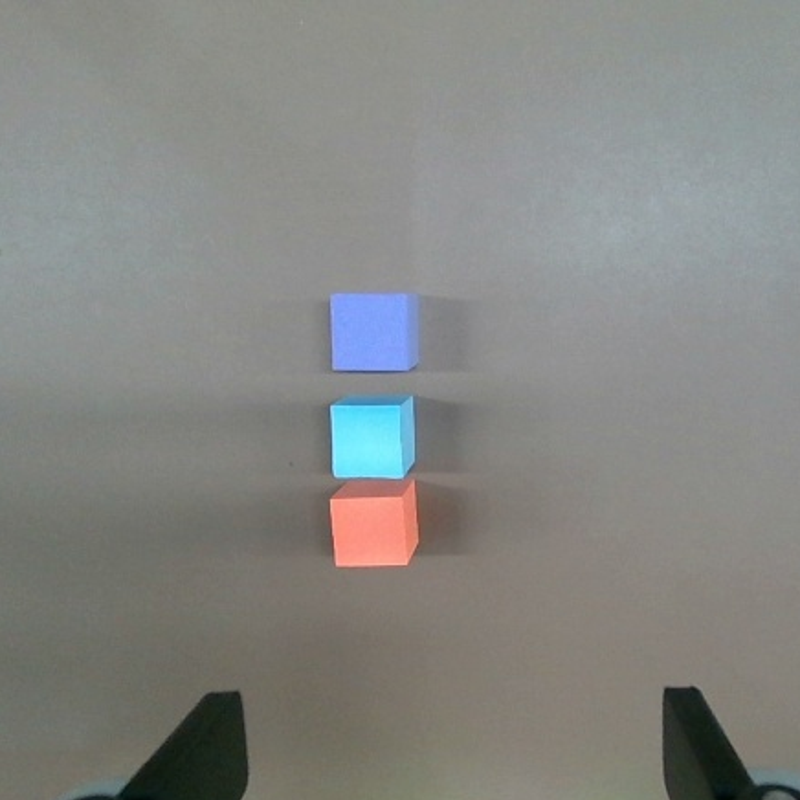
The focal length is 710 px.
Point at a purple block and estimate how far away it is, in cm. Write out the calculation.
Location: (375, 334)
Opposite edges: (331, 333), (419, 333)
Apparent span = 419 - 331 = 88 px
Real span ≈ 6.9 cm
Distance from the camera = focal length × real span / apparent span = 710 × 6.9 / 88 = 55.7 cm
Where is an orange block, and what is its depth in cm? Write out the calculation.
Location: (375, 523)
Opposite edges: (330, 525), (418, 521)
Apparent span = √((418 - 330)² + (525 - 521)²) = 88 px
Real span ≈ 7.5 cm
Distance from the camera = focal length × real span / apparent span = 710 × 7.5 / 88 = 60.5 cm
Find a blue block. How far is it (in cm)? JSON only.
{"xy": [371, 437], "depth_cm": 57.7}
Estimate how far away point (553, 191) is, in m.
0.587
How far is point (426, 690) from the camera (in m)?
0.689
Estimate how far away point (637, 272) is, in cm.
59.8
